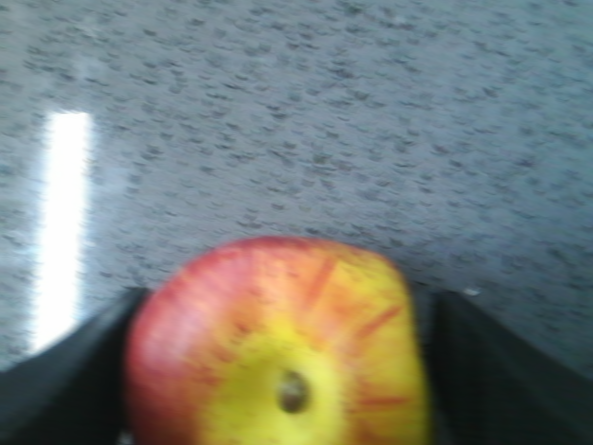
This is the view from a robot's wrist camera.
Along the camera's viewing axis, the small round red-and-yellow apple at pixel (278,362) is 3.5 in out.
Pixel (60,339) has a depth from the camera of 3.7 in.
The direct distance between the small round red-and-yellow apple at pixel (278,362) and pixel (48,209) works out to 4.3 in.
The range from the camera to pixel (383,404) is 3.4 in.
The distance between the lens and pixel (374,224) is 6.0 in.
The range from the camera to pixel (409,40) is 6.2 in.
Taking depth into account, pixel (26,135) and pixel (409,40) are 5.4 in apart.
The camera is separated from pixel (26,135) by 6.3 in.
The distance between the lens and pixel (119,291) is 6.0 in.
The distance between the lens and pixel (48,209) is 6.1 in.
